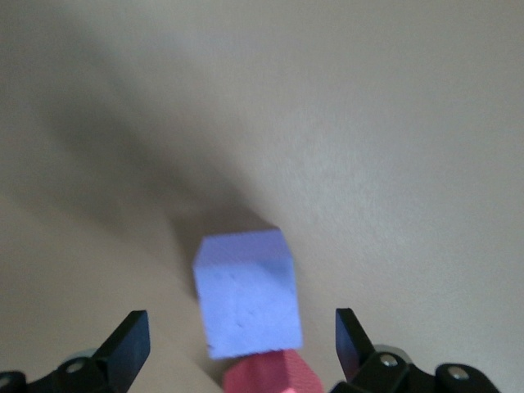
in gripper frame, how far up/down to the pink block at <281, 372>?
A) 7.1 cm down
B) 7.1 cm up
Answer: A
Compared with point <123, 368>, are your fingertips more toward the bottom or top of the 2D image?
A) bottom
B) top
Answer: B
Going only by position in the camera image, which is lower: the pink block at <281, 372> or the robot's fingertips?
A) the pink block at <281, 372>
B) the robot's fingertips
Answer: A
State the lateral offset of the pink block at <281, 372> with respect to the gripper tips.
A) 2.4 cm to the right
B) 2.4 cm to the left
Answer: A
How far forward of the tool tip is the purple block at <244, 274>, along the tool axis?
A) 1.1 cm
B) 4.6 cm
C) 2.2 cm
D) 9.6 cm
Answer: C
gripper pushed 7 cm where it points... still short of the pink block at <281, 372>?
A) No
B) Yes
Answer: A
